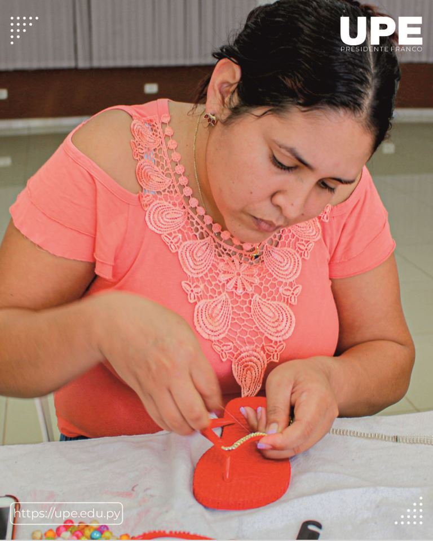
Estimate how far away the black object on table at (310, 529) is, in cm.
80.6
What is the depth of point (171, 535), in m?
0.77
